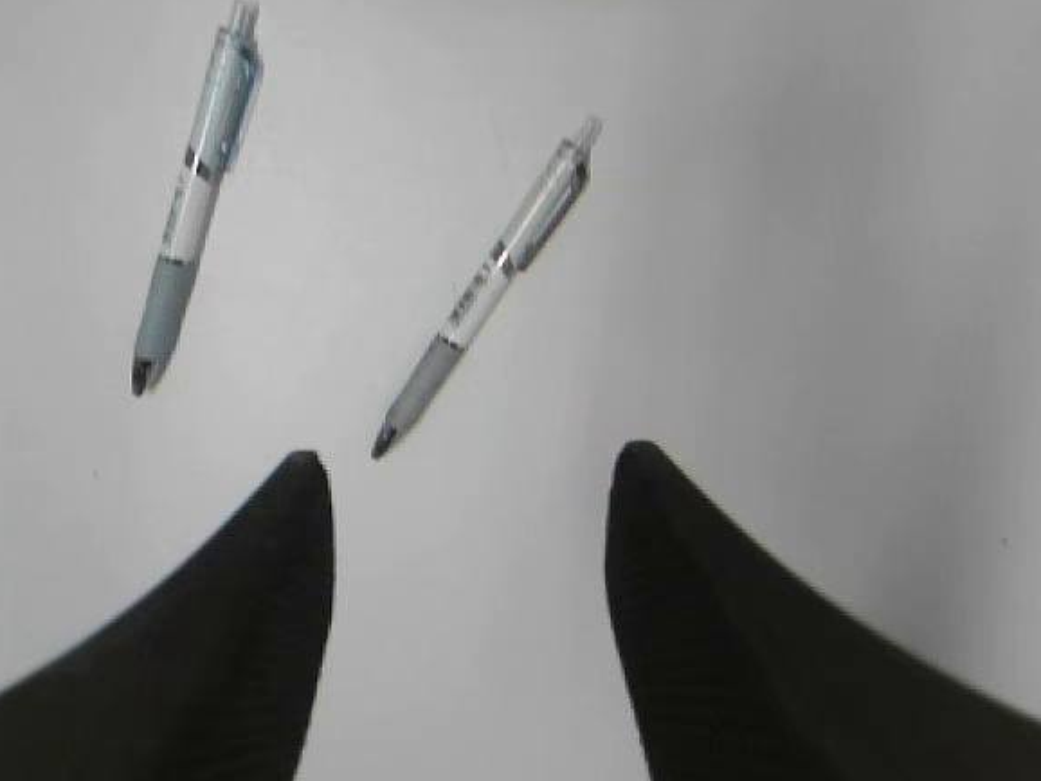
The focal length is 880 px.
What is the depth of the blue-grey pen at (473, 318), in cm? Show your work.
Actual size ≈ 14.1 cm
Edges: (390, 447), (600, 122)
Size in pixels = √((600 − 390)² + (447 − 122)²) = 387 px
Depth = focal length × actual size ÷ size in pixels = 880 × 14.1 ÷ 387 = 32.1 cm
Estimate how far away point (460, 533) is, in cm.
34.3
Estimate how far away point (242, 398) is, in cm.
33.3
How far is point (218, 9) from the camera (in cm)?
30.4
